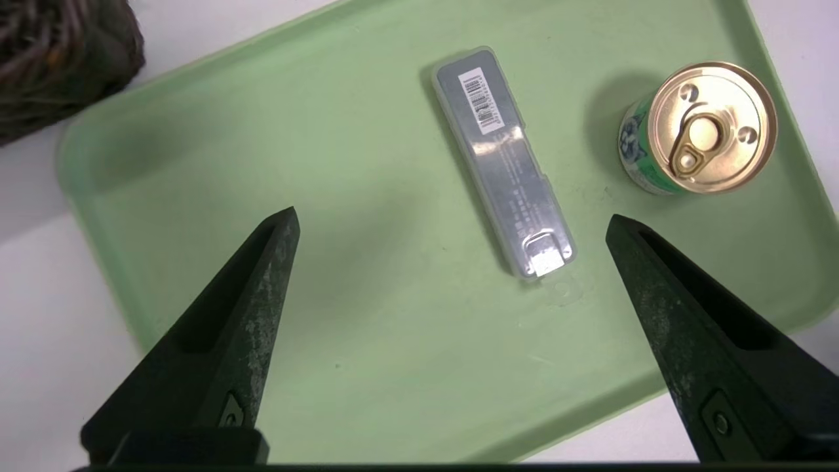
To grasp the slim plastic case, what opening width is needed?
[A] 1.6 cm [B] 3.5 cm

B

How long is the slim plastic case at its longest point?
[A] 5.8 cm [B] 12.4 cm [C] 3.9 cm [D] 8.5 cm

B

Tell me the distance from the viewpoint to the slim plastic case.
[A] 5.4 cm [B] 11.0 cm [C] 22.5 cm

C

